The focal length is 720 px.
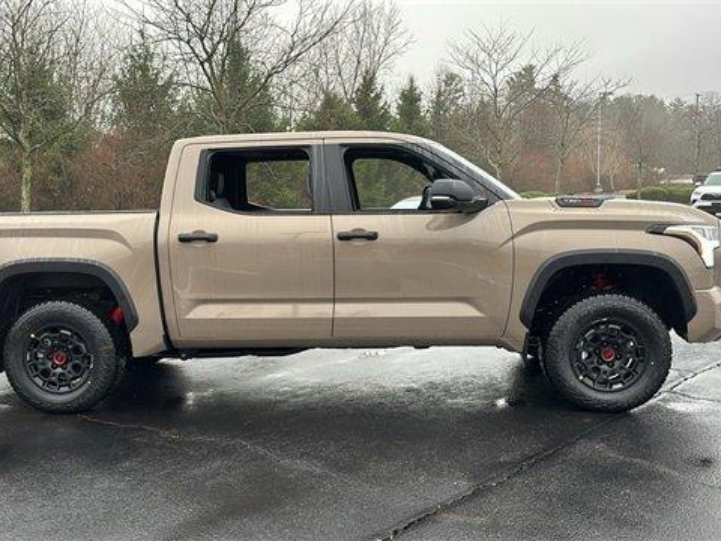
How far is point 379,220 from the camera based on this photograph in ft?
16.0

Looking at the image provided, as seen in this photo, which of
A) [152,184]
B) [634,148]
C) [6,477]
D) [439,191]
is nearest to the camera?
[6,477]

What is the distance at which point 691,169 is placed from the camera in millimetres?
72861

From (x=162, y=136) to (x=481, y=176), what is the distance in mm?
18336

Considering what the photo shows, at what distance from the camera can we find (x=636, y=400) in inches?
196

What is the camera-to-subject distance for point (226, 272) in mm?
4807

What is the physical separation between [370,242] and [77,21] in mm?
30527

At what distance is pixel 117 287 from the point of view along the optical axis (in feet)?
15.8

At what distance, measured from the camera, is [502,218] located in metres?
4.87

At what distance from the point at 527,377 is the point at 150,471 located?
3.24m

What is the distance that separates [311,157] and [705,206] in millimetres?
24537

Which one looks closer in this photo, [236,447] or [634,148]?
[236,447]

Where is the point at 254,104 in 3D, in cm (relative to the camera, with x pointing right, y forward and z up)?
(-319, 2164, 500)

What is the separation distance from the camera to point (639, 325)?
495cm

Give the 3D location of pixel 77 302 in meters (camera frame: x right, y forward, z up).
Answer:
(-2.05, 5.12, -0.23)

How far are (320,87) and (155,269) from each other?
31.6m

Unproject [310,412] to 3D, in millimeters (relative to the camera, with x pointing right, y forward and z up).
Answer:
(-356, 5089, -1000)

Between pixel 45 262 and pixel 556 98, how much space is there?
35.2 meters

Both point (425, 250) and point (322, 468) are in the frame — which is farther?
point (425, 250)

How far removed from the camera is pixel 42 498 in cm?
364

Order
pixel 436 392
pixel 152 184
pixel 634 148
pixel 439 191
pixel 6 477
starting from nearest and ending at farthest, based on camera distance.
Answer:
pixel 6 477 < pixel 439 191 < pixel 436 392 < pixel 152 184 < pixel 634 148

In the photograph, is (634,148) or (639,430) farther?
(634,148)

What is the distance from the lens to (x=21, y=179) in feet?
76.4
